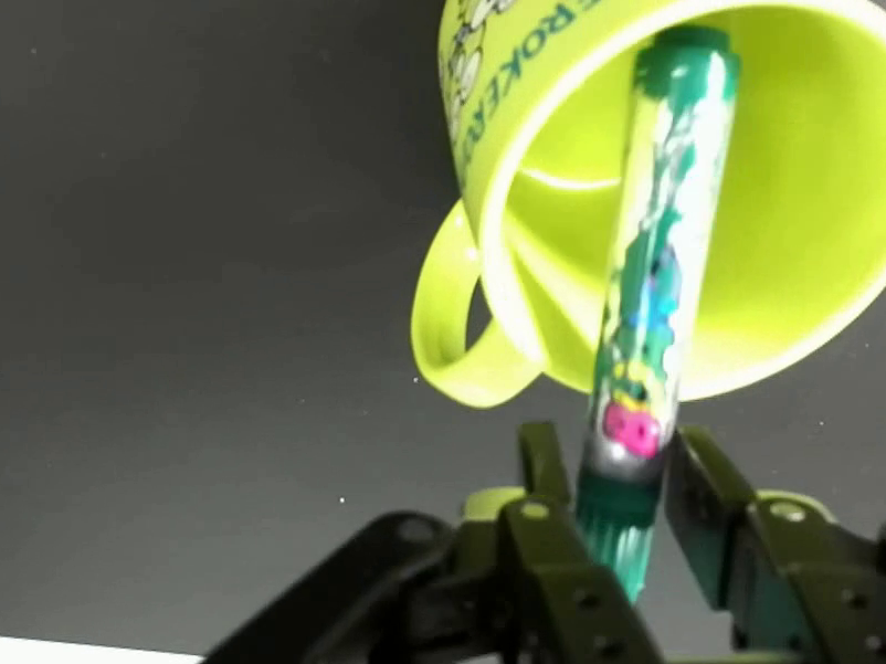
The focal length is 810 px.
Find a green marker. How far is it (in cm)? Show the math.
Pixel: (664, 236)
Edge pixels: (606, 305), (694, 317)
Size in the image = sqrt((694 - 606)^2 + (317 - 305)^2) = 89 px
Physical size ≈ 1.7 cm
Distance from the camera = focal length * physical size / size in the image = 810 * 1.7 / 89 = 15.5 cm
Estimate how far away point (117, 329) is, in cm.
26.4
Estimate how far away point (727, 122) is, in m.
0.143
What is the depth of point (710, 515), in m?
0.146
